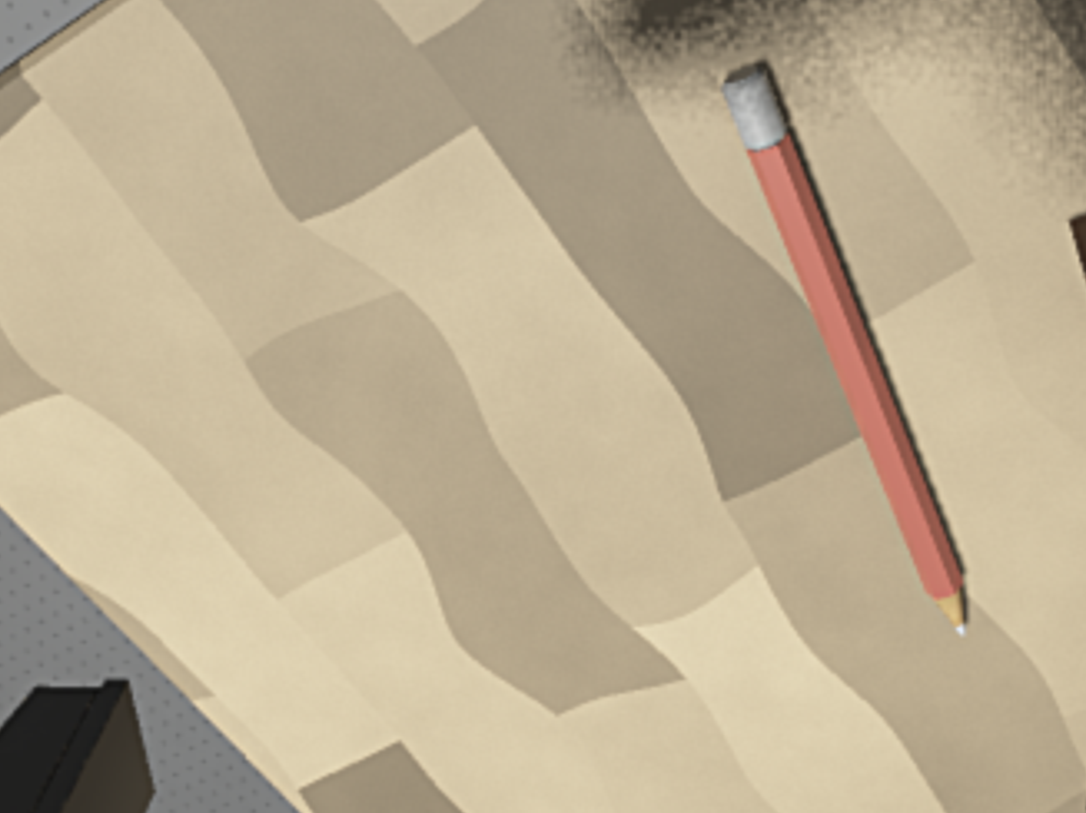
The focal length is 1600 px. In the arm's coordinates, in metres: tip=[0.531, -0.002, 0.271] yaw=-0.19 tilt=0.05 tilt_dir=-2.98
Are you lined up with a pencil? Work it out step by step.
Pencil: at (841, 333)
Spot straight below the gripper: (725, 95)
Error right in the picture ~ 0.024 m
Error up in the picture ~ -0.044 m
Picture right, in the arm's axes = (cos(yaw), sin(yaw)) = (cos(-0.19), sin(-0.19)) = (0.982, -0.189)
Picture up, in the arm's axes = (-sin(yaw), cos(yaw)) = (0.189, 0.982)
Move = error right * picture right + error up * picture up = 0.024 * (0.982, -0.189) + (-0.044) * (0.189, 0.982) = (0.015, -0.048) m
New position = tip + move = (0.531, -0.002) + (0.015, -0.048) = (0.546, -0.050) m
Distance to move = sqrt(0.015**2 + (-0.048)**2) = 0.050 m
Lined up (within 0.02 m)? 0.050 >= 0.02, so no
